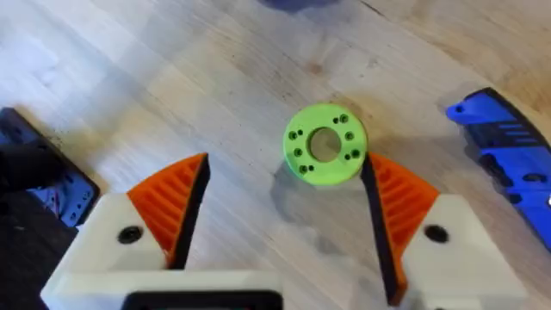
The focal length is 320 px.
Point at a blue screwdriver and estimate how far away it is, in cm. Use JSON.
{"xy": [509, 155], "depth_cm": 28.1}
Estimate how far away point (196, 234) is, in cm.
39.8
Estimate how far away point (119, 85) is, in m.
0.422
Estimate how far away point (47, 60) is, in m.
0.451
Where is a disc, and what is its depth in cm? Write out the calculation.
Location: (325, 155)
Edges: (283, 144), (367, 144)
Span in pixels = 367 - 283 = 84 px
Actual span ~ 8.8 cm
Depth = focal length * actual span / span in pixels = 320 * 8.8 / 84 = 33.5 cm
